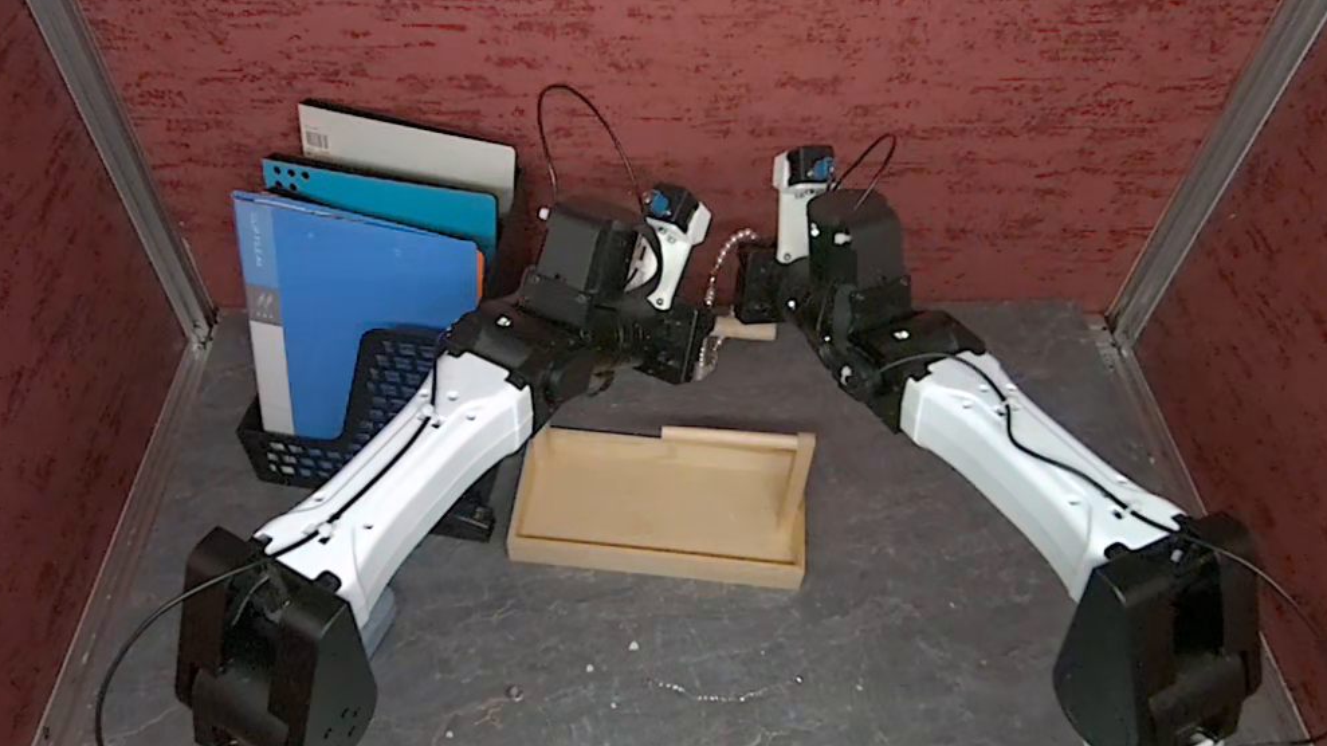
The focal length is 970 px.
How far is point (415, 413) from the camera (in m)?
0.573
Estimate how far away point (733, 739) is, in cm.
89.4
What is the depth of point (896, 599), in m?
0.984
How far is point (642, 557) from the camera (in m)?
1.003
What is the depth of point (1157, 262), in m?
1.172
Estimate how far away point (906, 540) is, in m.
1.032
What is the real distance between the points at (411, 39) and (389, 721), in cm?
66.1
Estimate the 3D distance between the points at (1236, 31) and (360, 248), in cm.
89.4
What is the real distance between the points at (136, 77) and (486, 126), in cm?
36.6
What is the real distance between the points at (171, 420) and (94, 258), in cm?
23.5
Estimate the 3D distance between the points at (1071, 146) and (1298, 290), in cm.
26.9
